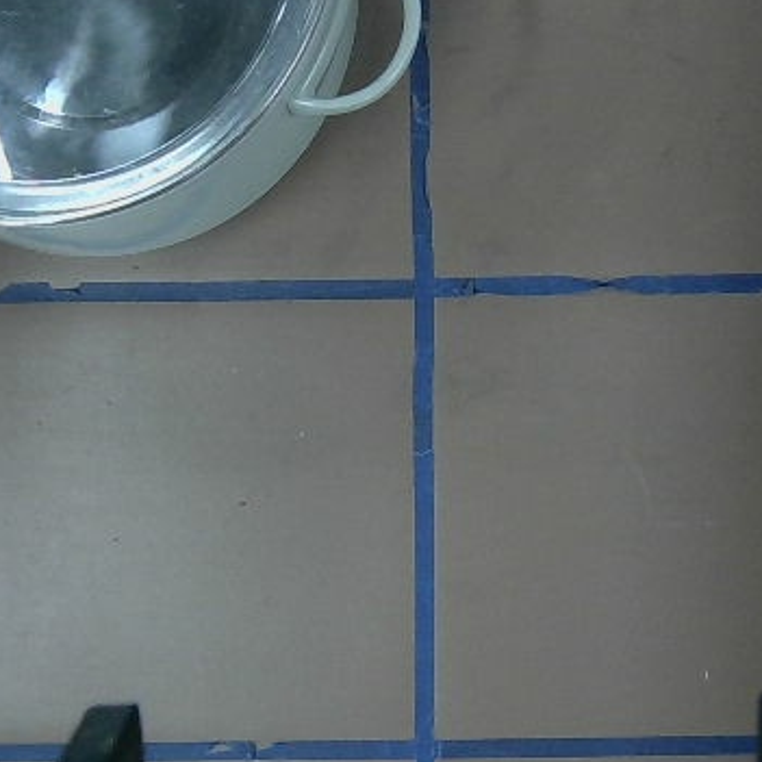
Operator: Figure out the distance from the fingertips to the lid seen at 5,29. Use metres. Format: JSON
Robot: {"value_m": 0.398}
